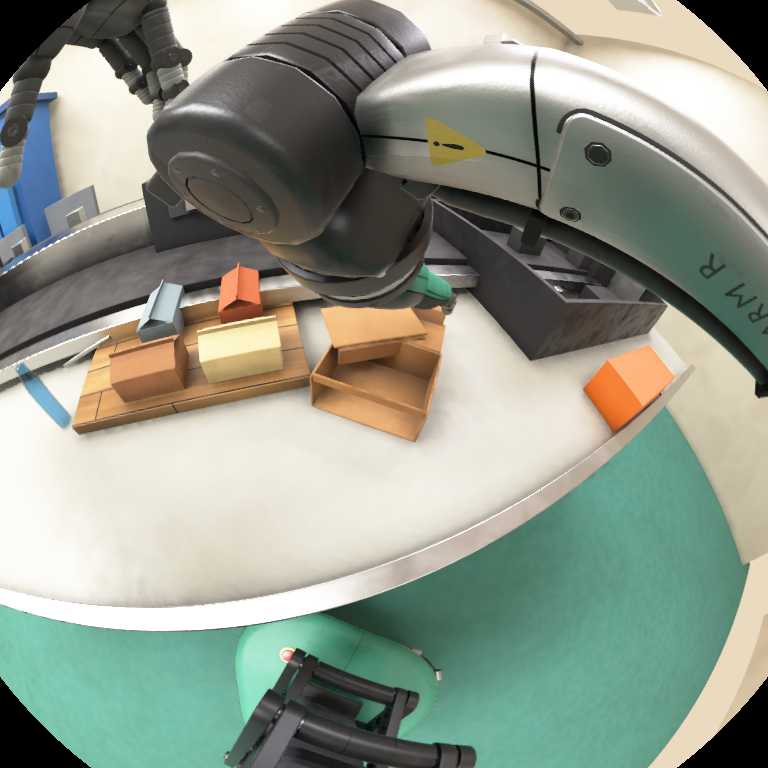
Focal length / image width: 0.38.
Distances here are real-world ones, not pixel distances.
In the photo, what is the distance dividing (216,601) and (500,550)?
42.59 inches

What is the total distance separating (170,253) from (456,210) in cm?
68.4

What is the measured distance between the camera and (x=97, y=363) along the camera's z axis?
0.966 ft

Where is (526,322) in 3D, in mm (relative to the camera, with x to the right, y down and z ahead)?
(244, -105, 451)

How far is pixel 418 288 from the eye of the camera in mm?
138

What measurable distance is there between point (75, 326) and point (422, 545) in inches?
25.39

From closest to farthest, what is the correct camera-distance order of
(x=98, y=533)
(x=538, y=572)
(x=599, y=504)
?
(x=98, y=533)
(x=538, y=572)
(x=599, y=504)

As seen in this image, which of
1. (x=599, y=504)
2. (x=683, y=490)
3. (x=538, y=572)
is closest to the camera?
(x=538, y=572)

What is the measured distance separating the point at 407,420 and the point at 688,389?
278.1 cm

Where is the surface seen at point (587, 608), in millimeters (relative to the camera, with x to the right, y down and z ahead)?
(882, 973, 770)

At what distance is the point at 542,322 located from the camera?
1.371ft

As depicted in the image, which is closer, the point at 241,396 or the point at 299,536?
the point at 299,536

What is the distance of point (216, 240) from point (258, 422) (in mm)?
428

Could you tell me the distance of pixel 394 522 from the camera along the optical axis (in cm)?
26.8

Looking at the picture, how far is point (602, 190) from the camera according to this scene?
0.030 meters

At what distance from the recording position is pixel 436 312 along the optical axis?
1.307 ft

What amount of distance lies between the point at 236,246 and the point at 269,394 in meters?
0.334

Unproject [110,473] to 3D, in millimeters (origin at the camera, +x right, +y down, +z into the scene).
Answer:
(-328, 107, 228)

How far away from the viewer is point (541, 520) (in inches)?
41.16

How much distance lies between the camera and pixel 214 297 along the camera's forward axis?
14.71 inches

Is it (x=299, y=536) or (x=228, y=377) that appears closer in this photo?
(x=299, y=536)

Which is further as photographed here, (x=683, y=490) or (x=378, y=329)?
(x=683, y=490)

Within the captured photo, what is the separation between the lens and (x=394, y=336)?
35.1cm
